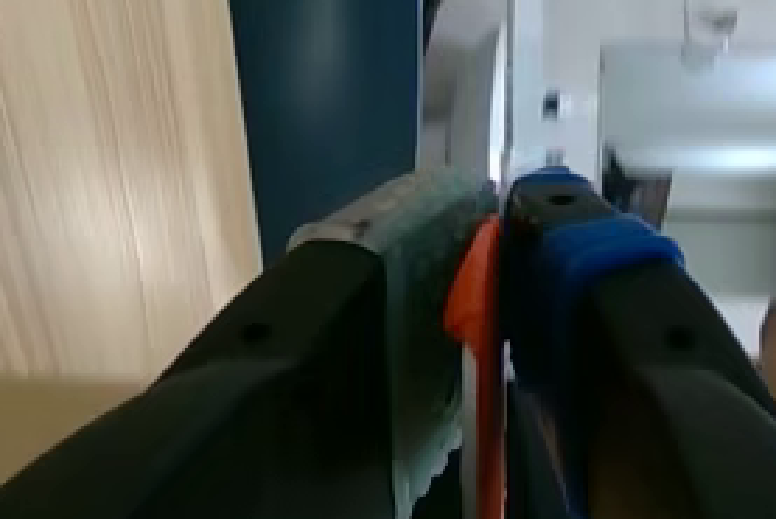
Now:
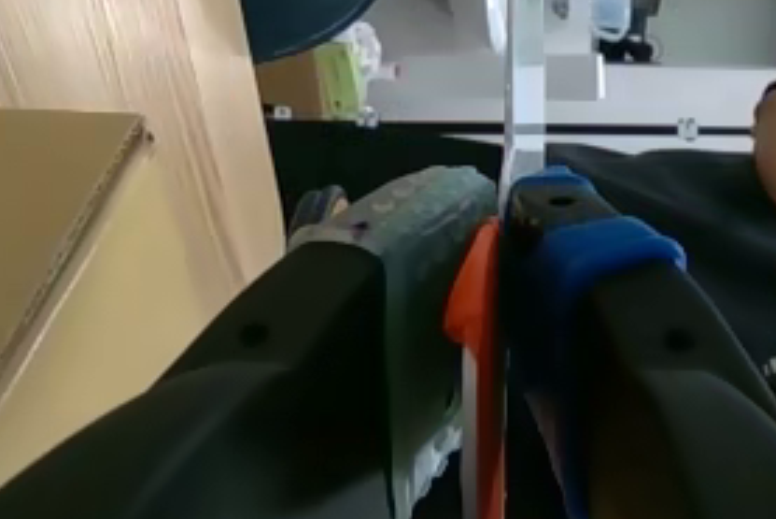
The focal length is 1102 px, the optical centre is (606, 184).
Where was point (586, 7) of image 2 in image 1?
hidden
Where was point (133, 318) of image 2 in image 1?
out of view
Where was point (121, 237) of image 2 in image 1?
hidden
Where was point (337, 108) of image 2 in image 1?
hidden
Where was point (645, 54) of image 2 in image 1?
hidden
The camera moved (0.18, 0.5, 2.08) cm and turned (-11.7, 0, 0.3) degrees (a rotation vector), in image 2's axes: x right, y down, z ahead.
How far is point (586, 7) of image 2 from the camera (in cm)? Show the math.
Match in image 1: hidden, so can't triangulate
Estimated depth ~ 261.9 cm
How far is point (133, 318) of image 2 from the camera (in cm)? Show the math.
Match in image 1: out of view, so can't triangulate
Estimated depth ~ 18.2 cm
